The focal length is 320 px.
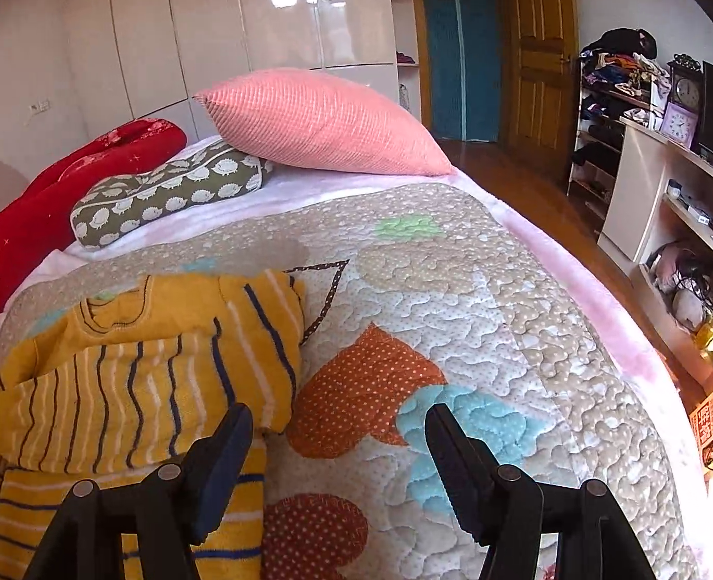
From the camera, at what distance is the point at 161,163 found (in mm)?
897

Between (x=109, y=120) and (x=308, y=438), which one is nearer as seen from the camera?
(x=308, y=438)

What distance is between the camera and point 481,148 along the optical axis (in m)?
2.579

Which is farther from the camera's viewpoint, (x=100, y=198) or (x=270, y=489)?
(x=100, y=198)

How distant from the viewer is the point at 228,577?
0.104 meters

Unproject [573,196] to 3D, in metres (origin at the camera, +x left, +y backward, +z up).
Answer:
(-1.459, -1.730, 0.664)

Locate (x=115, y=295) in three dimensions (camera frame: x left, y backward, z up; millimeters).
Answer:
(305, -324, 1)

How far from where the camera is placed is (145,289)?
0.299 metres

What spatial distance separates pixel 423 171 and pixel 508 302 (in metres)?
0.340

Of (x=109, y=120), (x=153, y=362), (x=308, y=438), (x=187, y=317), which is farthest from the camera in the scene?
(x=109, y=120)

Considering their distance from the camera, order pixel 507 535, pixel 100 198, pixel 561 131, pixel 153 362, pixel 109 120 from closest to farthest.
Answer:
1. pixel 507 535
2. pixel 153 362
3. pixel 100 198
4. pixel 109 120
5. pixel 561 131

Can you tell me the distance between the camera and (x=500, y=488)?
64 millimetres

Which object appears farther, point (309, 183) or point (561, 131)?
point (561, 131)

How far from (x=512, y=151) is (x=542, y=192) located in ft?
3.061

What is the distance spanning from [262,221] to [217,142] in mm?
339

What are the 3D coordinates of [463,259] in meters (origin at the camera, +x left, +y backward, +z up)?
(-0.109, -0.312, 0.032)

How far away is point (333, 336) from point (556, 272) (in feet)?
0.803

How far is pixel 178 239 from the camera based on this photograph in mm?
436

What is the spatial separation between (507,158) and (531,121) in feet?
1.351

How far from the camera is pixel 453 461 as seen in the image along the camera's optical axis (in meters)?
0.081

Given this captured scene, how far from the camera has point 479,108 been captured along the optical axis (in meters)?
2.520

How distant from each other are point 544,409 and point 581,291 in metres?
0.160

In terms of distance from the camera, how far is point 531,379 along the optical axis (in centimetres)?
20.3
